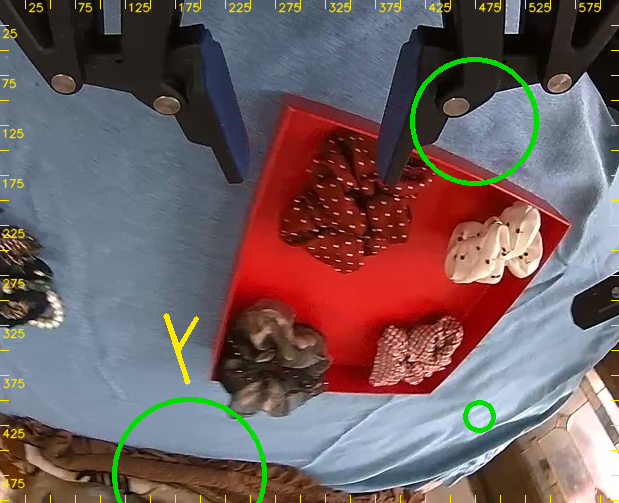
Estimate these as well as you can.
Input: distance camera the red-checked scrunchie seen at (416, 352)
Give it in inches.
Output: 12.5
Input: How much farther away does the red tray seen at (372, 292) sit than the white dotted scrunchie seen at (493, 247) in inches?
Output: 3.3
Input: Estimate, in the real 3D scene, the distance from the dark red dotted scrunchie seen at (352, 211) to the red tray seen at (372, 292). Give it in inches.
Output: 4.6
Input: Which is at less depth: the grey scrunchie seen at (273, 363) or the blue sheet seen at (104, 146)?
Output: blue sheet
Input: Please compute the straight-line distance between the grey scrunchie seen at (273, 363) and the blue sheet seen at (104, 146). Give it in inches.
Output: 8.1
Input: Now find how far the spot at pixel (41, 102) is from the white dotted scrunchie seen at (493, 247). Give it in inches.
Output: 12.1
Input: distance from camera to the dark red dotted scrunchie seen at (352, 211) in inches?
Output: 7.9
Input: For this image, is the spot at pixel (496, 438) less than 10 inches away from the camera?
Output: No
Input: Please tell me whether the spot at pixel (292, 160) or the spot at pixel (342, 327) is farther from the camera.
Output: spot at pixel (342, 327)
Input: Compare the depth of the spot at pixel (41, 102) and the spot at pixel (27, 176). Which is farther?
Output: spot at pixel (27, 176)
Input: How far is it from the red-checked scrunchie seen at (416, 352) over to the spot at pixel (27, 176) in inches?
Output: 14.1
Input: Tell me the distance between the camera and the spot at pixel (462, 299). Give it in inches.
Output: 12.6
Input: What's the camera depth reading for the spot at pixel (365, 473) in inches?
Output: 21.5
